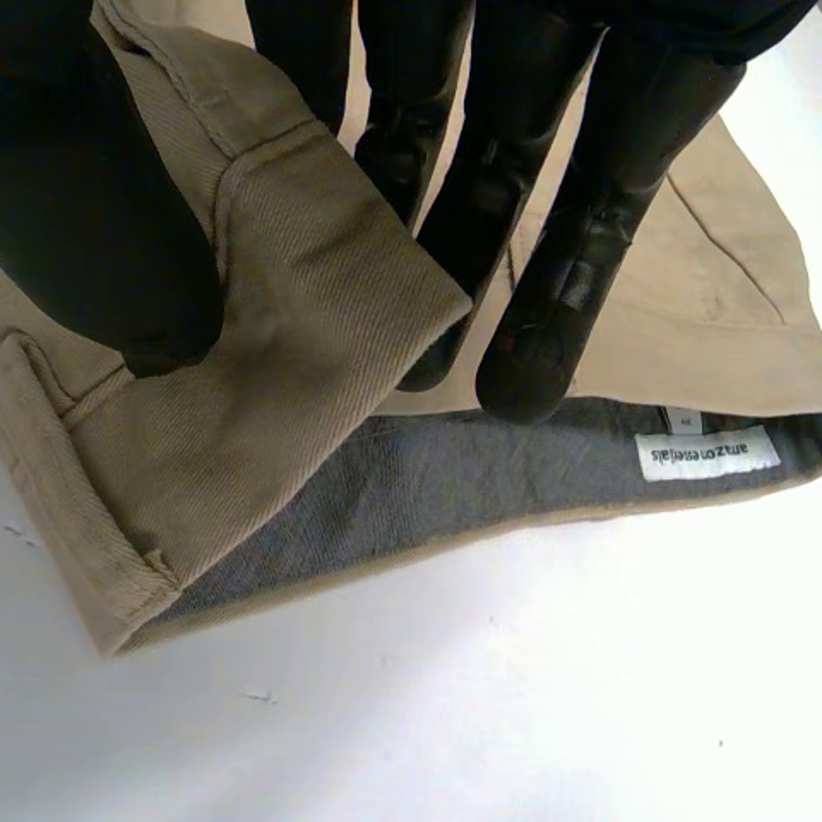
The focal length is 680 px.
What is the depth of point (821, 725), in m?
0.240
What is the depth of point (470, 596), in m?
0.187
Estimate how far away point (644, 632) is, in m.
0.214
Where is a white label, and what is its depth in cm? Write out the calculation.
Location: (726, 452)
Endpoints: (707, 435), (710, 478)
Apparent span = √((710 - 707)² + (478 - 435)²) = 43 px
Real span ≈ 1.6 cm
Depth = focal length × real span / apparent span = 680 × 1.6 / 43 = 25.3 cm
